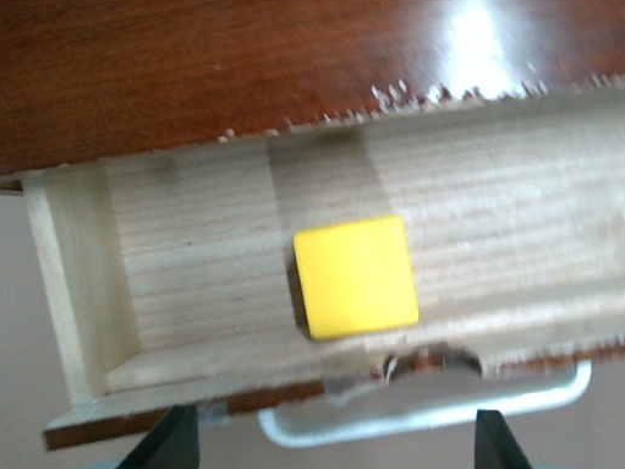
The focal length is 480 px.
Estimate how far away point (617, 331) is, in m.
0.199
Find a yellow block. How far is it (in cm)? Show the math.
Pixel: (354, 263)
Endpoints: (346, 222), (365, 331)
Size in pixels = √((365 − 346)² + (331 − 222)²) = 111 px
True size ≈ 4.9 cm
Depth = focal length × true size / size in pixels = 480 × 4.9 / 111 = 21.2 cm
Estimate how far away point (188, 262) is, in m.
0.258
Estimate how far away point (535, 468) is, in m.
0.388
